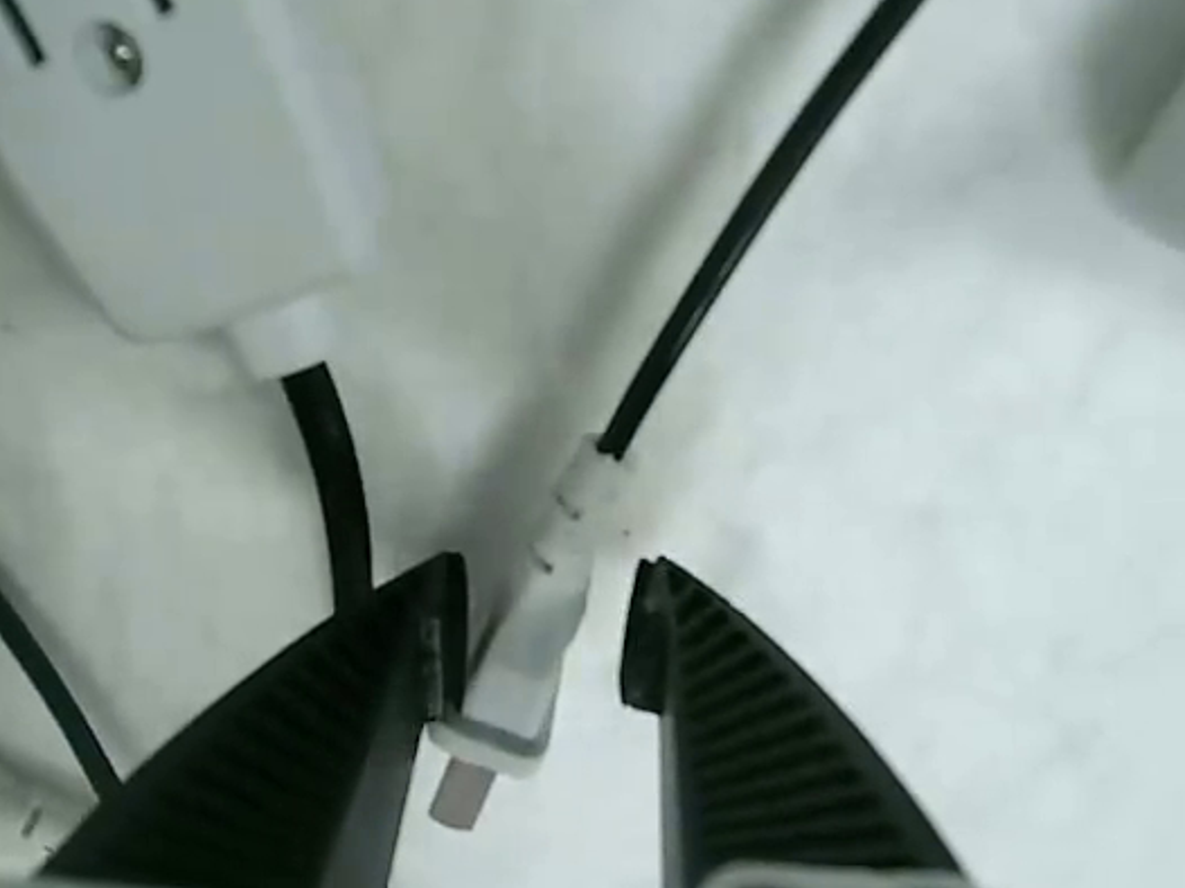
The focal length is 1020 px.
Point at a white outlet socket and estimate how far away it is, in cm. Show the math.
Pixel: (154, 109)
Endpoints: (15, 191), (301, 20)
Size in the image = √((301 - 15)² + (191 - 20)²) = 333 px
True size ≈ 3.0 cm
Distance = focal length · true size / size in the image = 1020 · 3.0 / 333 = 9.2 cm
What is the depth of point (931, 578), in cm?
13.1
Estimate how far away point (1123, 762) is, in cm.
14.4
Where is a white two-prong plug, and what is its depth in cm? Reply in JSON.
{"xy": [519, 661], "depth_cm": 12.3}
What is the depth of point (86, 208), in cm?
9.2
